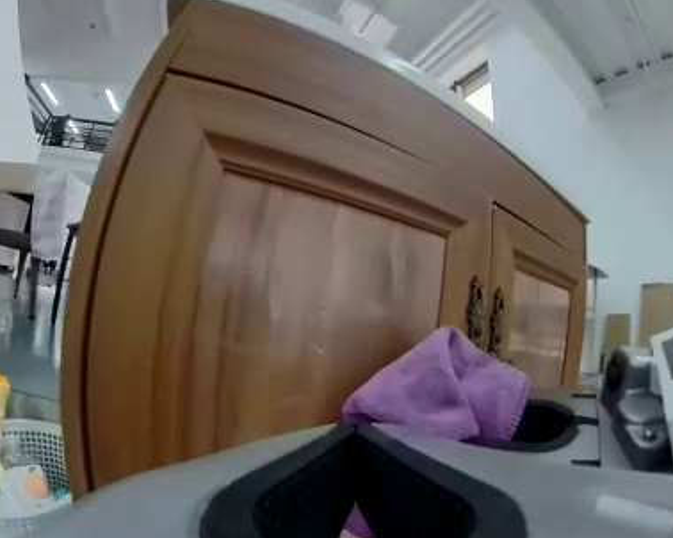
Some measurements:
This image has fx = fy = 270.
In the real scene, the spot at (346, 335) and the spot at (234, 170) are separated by 12.3 centimeters, point to point.
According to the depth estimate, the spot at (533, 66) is 247.6 centimeters from the camera.
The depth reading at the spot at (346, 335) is 16.9 centimeters.
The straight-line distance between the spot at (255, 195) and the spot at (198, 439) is 14.5 centimeters.
